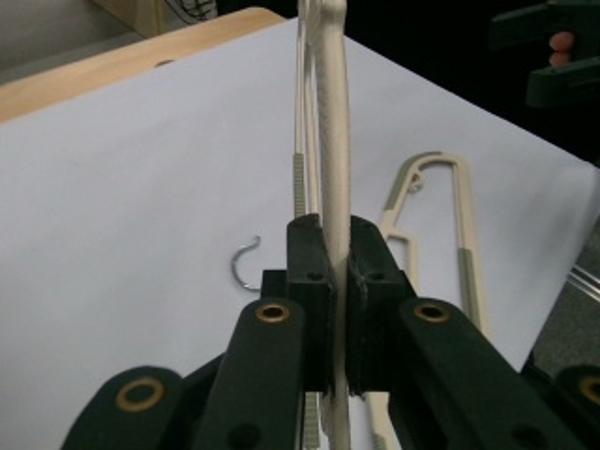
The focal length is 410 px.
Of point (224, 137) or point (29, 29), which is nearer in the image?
point (224, 137)

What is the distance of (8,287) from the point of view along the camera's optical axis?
0.289 m

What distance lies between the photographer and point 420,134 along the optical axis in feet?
1.611

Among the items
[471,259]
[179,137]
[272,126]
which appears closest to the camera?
[471,259]

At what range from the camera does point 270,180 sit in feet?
1.318

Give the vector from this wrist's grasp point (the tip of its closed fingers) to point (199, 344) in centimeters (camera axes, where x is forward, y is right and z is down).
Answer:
(17.3, -7.8, 7.7)

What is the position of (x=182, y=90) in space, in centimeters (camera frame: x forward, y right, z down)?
(47.3, -13.8, -15.8)

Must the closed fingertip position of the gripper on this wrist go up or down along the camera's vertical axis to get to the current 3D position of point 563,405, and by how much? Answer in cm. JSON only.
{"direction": "down", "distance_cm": 1.8}

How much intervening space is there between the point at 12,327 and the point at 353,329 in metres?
0.285

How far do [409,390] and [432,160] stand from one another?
41.6 cm

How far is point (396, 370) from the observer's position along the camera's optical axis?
79 millimetres

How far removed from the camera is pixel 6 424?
235 millimetres

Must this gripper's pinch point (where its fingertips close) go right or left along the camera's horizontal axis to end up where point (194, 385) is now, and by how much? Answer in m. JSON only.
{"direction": "left", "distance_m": 0.023}

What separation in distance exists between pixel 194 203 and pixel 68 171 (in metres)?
0.121

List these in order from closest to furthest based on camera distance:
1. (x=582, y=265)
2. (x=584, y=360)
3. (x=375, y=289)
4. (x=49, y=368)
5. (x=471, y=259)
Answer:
(x=375, y=289)
(x=49, y=368)
(x=471, y=259)
(x=584, y=360)
(x=582, y=265)

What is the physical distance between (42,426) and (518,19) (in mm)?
437

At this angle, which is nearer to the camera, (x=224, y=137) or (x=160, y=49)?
(x=224, y=137)

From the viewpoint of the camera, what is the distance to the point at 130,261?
32.0 centimetres

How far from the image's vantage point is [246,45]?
1.846 feet

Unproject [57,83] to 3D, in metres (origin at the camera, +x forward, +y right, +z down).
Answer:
(0.477, -0.292, -0.171)

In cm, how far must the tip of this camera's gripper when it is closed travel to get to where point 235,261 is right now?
23.1

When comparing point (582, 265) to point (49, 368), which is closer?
point (49, 368)

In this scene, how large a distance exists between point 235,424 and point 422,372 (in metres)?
0.030

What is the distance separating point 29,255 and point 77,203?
0.061 m

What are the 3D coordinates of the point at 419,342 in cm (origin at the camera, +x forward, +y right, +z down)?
(6.6, 1.9, 1.9)

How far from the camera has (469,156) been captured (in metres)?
0.476

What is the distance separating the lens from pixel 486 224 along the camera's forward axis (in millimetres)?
408
